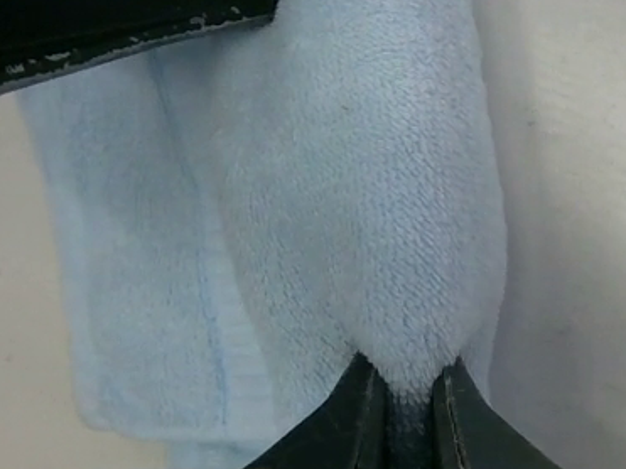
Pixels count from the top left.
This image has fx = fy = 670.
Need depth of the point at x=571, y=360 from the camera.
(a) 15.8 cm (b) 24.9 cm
(a)
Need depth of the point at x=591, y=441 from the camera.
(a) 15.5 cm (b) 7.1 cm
(a)
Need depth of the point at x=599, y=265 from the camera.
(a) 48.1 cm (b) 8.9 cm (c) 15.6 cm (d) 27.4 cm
(c)
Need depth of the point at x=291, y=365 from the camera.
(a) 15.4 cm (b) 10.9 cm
(a)
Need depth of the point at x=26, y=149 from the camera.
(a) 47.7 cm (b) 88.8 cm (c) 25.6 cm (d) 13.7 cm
(c)
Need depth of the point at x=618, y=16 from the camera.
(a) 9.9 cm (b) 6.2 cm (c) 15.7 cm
(c)
